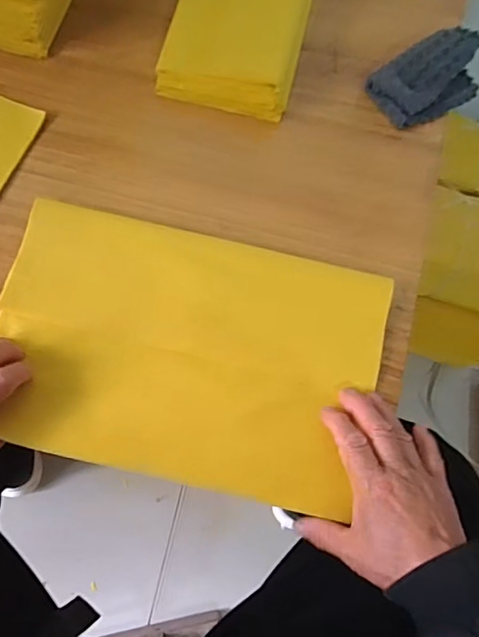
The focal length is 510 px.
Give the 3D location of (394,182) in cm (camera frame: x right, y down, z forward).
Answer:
(13.9, -12.2, 51.0)

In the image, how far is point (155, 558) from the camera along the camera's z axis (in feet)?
2.527

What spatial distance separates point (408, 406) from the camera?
2.988 feet

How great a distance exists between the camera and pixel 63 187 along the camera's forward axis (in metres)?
0.475

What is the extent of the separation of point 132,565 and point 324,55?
73.1 cm

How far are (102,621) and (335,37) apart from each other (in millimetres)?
817

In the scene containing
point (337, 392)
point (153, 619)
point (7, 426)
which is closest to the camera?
point (7, 426)

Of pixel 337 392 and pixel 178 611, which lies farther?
pixel 178 611

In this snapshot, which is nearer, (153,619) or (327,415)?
(327,415)

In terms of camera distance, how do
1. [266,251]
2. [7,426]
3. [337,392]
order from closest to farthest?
[7,426] → [337,392] → [266,251]

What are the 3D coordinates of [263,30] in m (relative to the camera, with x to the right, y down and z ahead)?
(0.018, -0.261, 0.509)

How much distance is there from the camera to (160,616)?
2.404ft

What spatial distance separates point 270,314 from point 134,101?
261 millimetres

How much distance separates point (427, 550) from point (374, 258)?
250mm

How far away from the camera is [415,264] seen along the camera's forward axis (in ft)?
1.593

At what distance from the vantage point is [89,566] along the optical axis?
748 millimetres

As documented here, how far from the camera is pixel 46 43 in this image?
51.9 cm

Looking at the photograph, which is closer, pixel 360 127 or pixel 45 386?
pixel 45 386

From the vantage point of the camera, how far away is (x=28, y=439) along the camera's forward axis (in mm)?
373

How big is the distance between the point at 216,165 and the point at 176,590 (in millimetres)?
627

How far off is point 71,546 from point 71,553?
0.034 ft

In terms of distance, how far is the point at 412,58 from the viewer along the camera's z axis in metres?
0.540

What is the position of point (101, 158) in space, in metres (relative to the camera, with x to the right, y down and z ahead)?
(-0.133, -0.150, 0.493)
